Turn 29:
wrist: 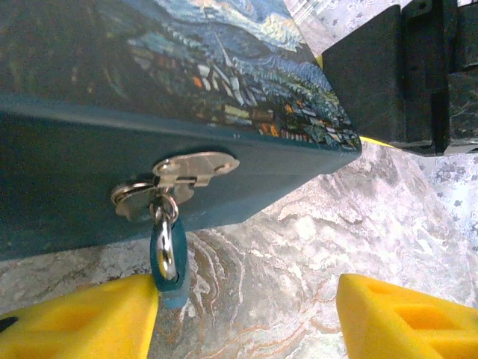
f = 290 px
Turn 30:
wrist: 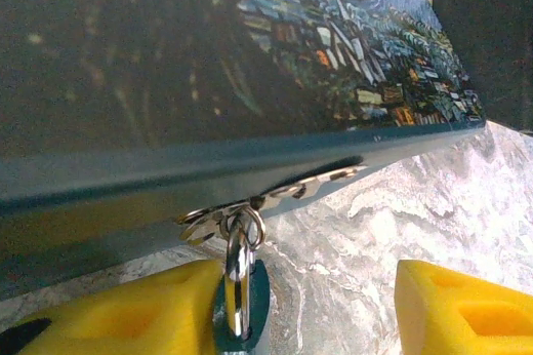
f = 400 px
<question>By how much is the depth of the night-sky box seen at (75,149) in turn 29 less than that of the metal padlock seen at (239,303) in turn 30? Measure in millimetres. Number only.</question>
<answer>21</answer>
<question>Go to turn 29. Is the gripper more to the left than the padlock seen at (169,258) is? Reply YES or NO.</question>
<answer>NO</answer>
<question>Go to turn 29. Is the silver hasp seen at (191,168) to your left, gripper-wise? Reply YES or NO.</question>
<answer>YES</answer>
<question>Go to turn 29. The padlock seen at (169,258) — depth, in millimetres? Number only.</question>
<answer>74</answer>
